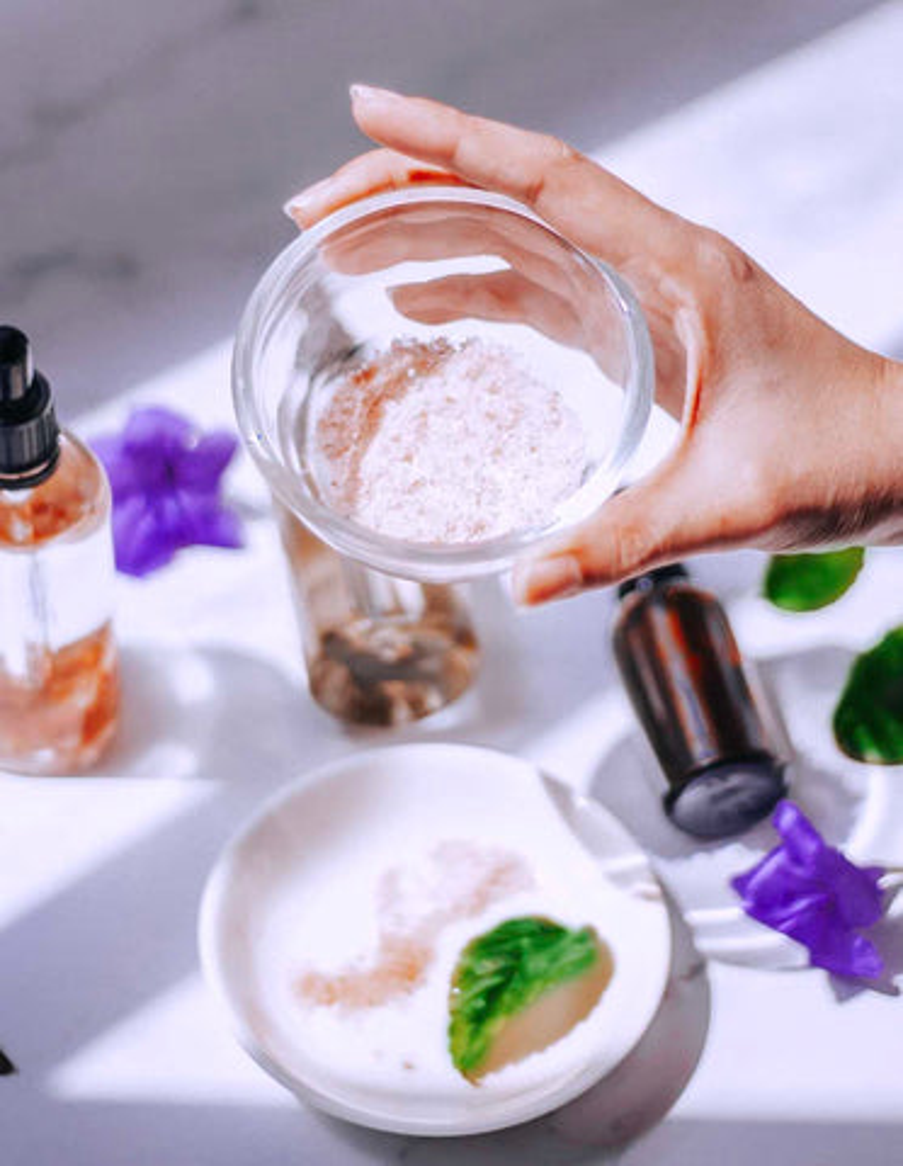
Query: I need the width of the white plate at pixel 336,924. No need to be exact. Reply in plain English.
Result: The white plate at pixel 336,924 is roughly 13 cm across.
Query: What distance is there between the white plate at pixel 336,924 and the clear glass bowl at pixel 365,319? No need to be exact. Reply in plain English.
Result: A string stretched from the white plate at pixel 336,924 to the clear glass bowl at pixel 365,319 would measure 17 cm.
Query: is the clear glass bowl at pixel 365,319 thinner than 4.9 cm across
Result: no
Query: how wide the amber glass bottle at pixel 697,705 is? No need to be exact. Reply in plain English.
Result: The true width of the amber glass bottle at pixel 697,705 is 3 cm.
